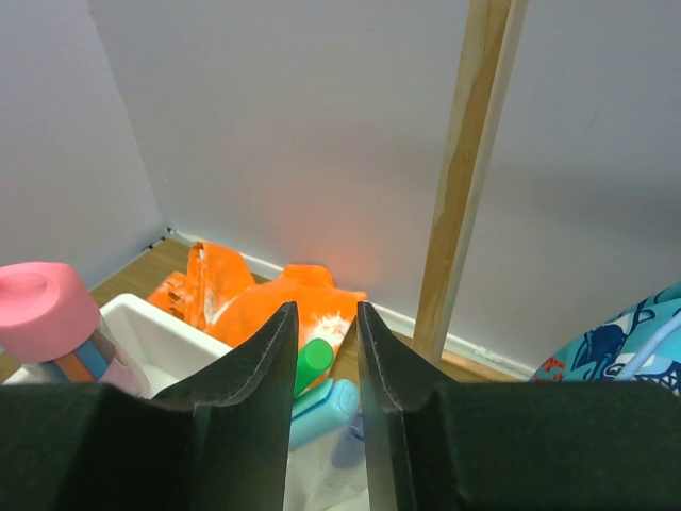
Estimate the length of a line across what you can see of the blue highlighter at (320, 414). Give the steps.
Real span ≈ 2.0 cm
Edges: (309, 390), (329, 431)
Span in pixels = √((329 − 309)² + (431 − 390)²) = 46 px
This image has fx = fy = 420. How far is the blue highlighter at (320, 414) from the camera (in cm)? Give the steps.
Distance from the camera = focal length × real span / span in pixels = 420 × 2.0 / 46 = 18.3 cm
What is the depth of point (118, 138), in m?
0.68
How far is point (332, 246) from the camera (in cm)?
62.6
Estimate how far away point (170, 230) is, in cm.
82.7
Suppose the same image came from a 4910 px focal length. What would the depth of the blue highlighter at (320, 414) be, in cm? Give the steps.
Distance from the camera = focal length × real span / span in pixels = 4910 × 2.0 / 46 = 213.5 cm
